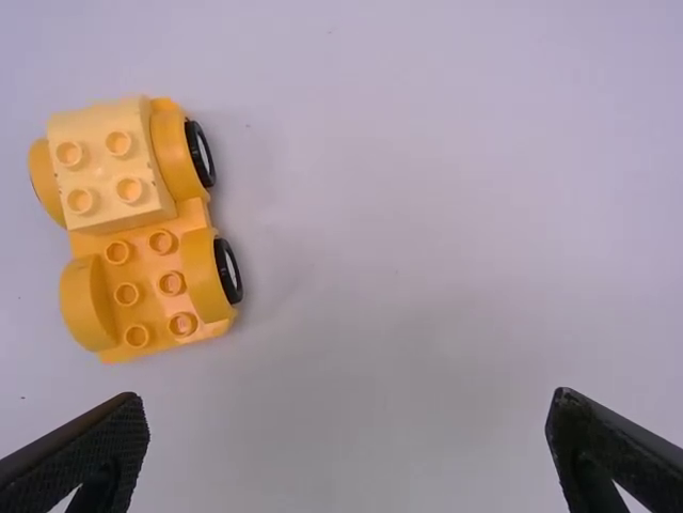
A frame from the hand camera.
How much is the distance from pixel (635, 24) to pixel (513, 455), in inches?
The distance from pixel (635, 24) to pixel (513, 455) is 8.3 inches.
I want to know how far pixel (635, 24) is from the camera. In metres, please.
The camera is separated from pixel (635, 24) by 0.199 metres.
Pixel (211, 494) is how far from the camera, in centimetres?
From where the picture was taken, pixel (211, 494) is about 17.5 centimetres away.
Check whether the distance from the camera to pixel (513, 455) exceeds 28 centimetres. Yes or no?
No
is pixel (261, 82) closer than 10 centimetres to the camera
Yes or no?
No
